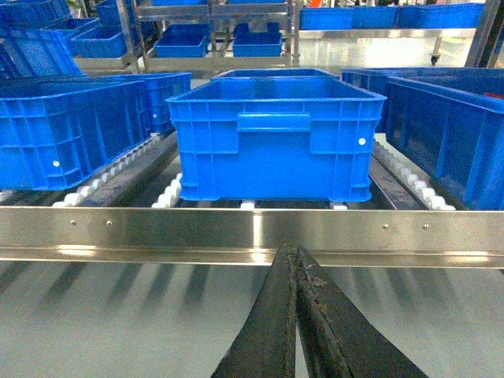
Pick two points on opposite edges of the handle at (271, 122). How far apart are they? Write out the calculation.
Real size: about 10.3 cm
Edge pixels: (238, 122), (310, 122)
Size in the image = 310 - 238 = 72 px
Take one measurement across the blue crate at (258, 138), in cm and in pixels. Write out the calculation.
Real size: about 29.6 cm
Edge pixels: (177, 138), (372, 139)
Size in the image = sqrt((372 - 177)^2 + (139 - 138)^2) = 195 px
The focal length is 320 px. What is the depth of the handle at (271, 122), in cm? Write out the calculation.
Depth = focal length * real size / size in the image = 320 * 10.3 / 72 = 45.8 cm
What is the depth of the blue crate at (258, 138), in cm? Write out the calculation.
Depth = focal length * real size / size in the image = 320 * 29.6 / 195 = 48.6 cm
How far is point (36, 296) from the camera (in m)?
0.787
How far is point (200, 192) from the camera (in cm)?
51.9
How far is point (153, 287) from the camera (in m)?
0.802
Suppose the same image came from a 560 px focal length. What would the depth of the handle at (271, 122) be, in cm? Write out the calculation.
Depth = focal length * real size / size in the image = 560 * 10.3 / 72 = 80.1 cm
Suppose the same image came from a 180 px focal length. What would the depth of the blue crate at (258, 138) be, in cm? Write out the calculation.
Depth = focal length * real size / size in the image = 180 * 29.6 / 195 = 27.3 cm
